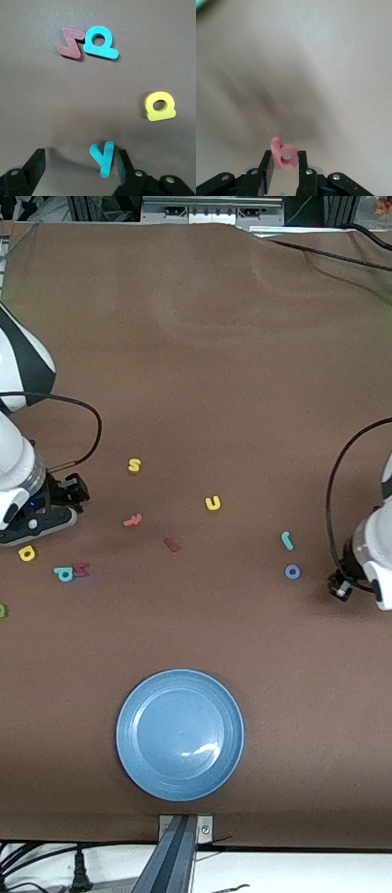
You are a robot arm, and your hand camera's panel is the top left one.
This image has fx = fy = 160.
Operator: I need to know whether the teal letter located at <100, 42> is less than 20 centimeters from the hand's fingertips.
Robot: Yes.
